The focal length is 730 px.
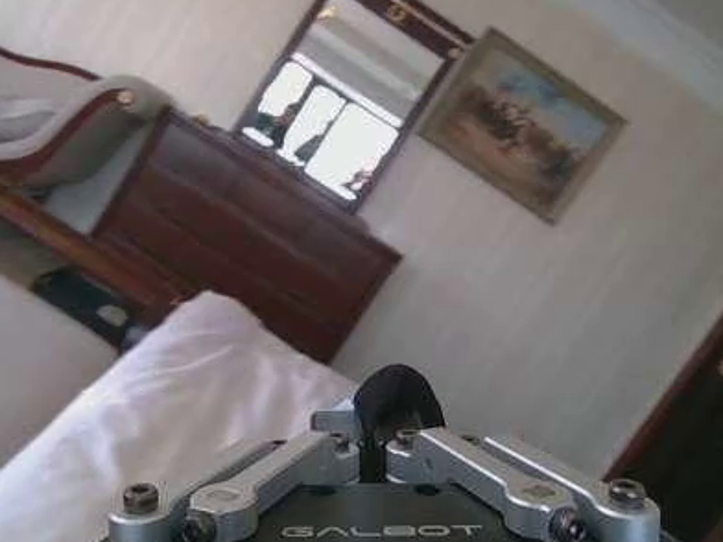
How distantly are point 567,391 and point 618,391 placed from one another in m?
0.255

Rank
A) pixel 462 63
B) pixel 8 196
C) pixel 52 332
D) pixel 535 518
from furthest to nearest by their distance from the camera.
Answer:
pixel 462 63, pixel 8 196, pixel 52 332, pixel 535 518

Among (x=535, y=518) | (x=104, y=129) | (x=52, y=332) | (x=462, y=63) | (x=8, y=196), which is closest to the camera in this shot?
(x=535, y=518)

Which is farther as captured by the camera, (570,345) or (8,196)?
(570,345)

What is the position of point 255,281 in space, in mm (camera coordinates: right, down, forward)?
(-433, 40, 2947)

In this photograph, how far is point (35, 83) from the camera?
118.70 inches

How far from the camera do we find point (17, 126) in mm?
2593

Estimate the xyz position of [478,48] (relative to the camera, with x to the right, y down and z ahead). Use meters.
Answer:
(0.532, -1.018, 3.336)

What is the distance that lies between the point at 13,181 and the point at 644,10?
2.824 meters

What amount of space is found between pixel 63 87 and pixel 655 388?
3093 millimetres

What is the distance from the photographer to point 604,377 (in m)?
3.602

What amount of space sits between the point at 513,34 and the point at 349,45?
758 millimetres

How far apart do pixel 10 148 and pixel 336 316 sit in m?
1.403

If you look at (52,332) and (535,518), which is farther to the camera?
(52,332)

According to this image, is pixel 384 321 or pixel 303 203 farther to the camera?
pixel 384 321

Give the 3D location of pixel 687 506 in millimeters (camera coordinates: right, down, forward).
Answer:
(1489, 1078, 3435)

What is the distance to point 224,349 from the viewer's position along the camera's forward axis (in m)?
1.221

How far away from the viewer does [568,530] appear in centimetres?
12.9

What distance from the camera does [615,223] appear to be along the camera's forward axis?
3.508 m

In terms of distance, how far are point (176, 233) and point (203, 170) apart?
276 millimetres

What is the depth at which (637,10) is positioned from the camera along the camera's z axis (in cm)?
337.5

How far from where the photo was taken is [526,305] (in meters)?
3.527

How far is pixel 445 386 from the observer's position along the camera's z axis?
3562 mm
